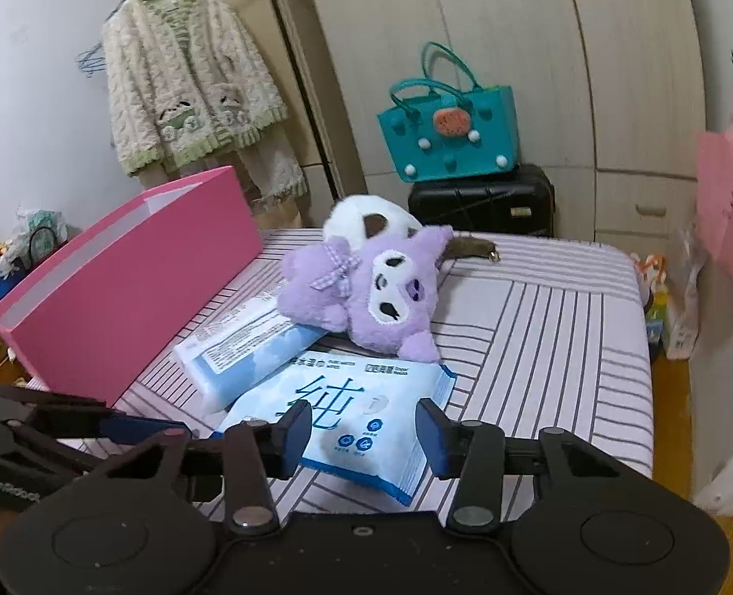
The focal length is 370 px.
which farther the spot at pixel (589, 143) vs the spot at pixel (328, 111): The spot at pixel (328, 111)
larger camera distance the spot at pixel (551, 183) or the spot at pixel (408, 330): The spot at pixel (551, 183)
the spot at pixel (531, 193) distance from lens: 77.1 cm
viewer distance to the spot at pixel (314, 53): 103.0 cm
